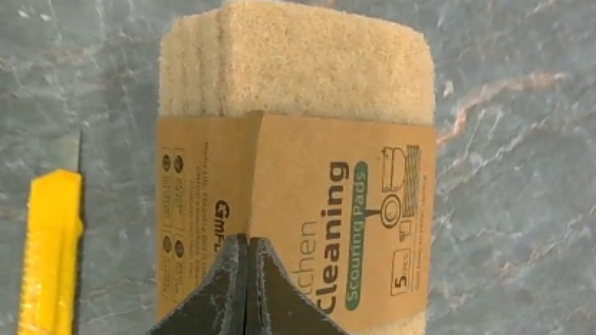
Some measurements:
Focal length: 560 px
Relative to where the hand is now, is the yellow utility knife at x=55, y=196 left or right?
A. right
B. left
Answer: B.
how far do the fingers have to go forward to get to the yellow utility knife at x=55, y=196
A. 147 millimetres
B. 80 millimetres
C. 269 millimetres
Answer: B.
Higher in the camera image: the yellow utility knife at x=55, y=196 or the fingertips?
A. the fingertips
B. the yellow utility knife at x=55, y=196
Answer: B.
